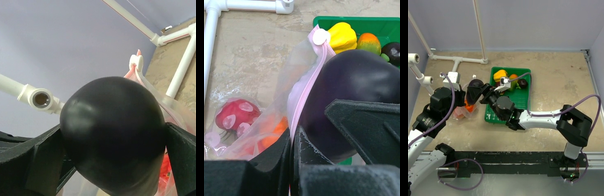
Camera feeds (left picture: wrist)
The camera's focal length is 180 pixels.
[request] Depth to the purple eggplant seen at (113, 122), please. Tell me briefly.
[reply] From the viewpoint of this photo, the purple eggplant seen at (113, 122) is 103 mm away.
